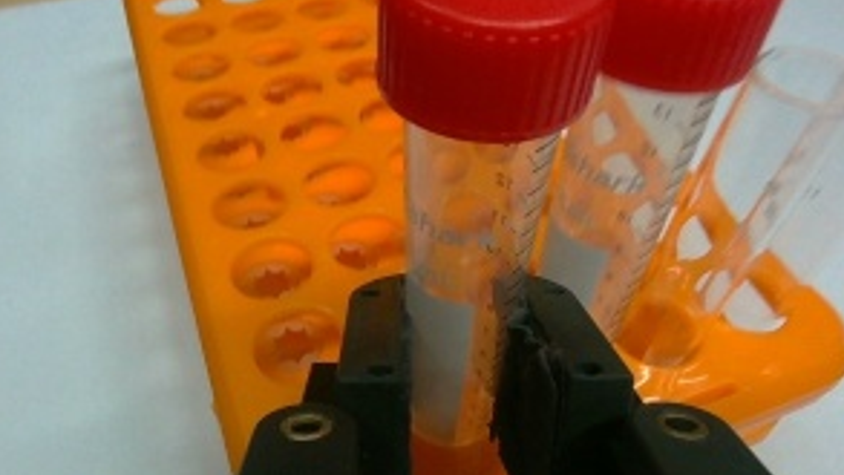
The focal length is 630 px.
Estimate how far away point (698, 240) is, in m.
0.12
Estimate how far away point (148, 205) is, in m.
0.23
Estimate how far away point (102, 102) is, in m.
0.27
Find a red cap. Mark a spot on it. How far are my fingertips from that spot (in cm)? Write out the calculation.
Where the fingertips would meet: pixel (451, 350), depth ≈ 11.4 cm
Red cap: pixel (494, 27), depth ≈ 4.6 cm
Forward = object depth - fingertip depth = 4.6 - 11.4 = -6.8 cm
Right of the fingertips ≈ -0.2 cm
Down from the fingertips ≈ -2.8 cm
Straight-line distance = √(forward² + right² + down²) = √((-6.8)² + (-0.2)² + (-2.8)²) = 7.4 cm
